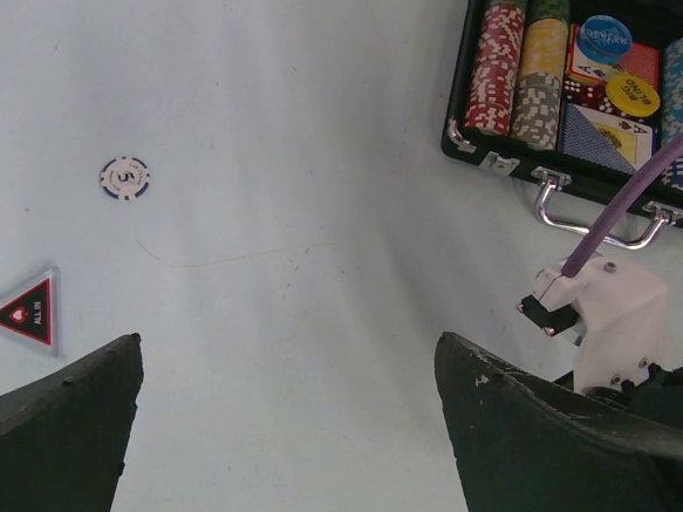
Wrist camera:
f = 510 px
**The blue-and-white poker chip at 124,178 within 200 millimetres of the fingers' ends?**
No.

